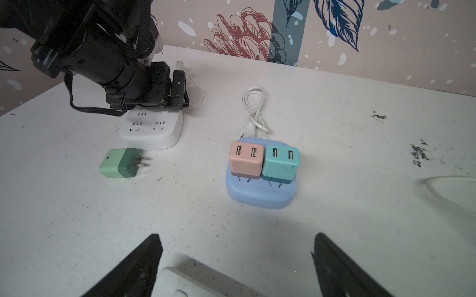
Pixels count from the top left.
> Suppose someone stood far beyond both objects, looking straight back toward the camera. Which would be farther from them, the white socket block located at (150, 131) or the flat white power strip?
the flat white power strip
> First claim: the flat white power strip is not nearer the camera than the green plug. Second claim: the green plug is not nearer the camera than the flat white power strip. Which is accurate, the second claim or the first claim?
the second claim
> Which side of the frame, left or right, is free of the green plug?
right
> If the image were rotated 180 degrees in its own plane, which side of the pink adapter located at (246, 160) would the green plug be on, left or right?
right
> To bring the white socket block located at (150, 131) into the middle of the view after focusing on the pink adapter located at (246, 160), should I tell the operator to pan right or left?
left
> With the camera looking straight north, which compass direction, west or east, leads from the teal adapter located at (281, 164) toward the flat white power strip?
west
